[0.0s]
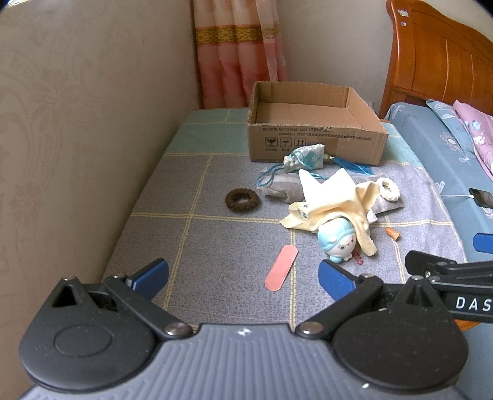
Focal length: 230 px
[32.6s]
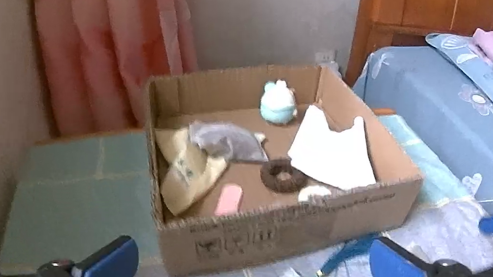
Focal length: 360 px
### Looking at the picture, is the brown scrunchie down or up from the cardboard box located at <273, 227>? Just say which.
up

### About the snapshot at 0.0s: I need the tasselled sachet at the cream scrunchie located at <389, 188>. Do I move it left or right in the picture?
right

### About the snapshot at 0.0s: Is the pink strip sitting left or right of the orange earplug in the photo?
left

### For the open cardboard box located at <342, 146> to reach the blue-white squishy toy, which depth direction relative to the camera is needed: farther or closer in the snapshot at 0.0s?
closer

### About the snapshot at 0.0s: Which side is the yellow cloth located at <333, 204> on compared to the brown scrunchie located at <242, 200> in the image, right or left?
right

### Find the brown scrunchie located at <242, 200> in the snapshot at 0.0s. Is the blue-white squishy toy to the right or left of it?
right

